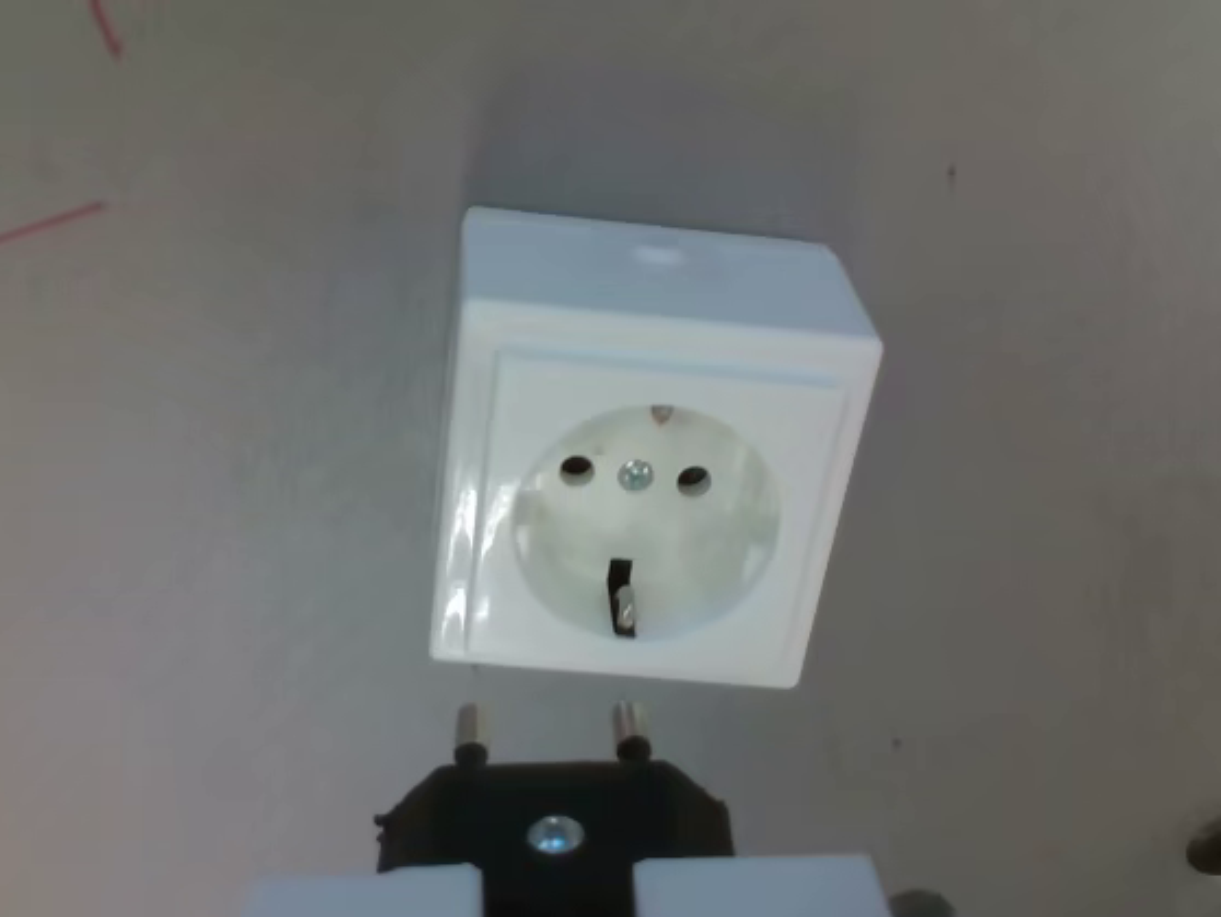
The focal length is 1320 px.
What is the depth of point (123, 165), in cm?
22.8
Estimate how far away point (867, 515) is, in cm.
26.2
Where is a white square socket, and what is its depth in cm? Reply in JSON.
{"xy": [659, 399], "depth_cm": 19.0}
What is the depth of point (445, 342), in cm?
24.4
